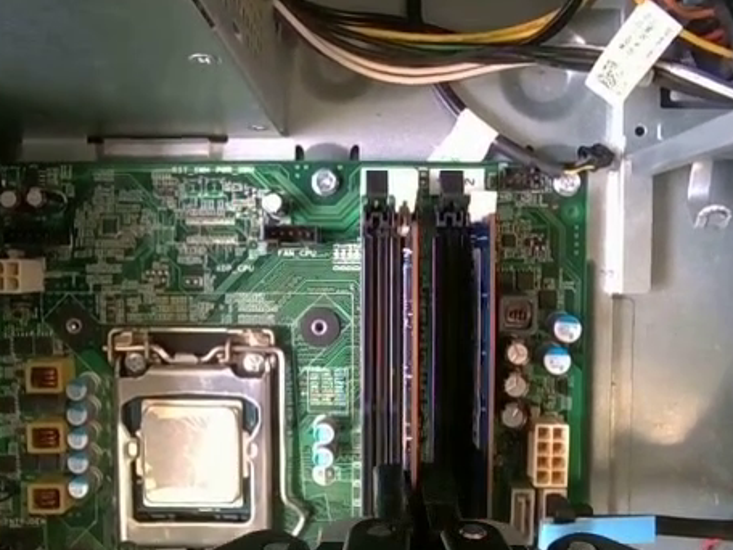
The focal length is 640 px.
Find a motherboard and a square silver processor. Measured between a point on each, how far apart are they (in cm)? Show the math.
Motherboard: pixel (121, 367), depth: about 19.2 cm
Square silver processor: pixel (192, 438), depth: about 19.0 cm
Offset in the image plane: about 3.0 cm
Depth offset = 19.2 - 19.0 = 0.2 cm
Total distance = sqrt(offset in the image plane^2 + depth offset^2) = sqrt(3.0^2 + 0.2^2) = 3.0 cm
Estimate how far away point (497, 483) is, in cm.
18.5
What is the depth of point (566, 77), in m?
0.20
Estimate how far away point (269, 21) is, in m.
0.17
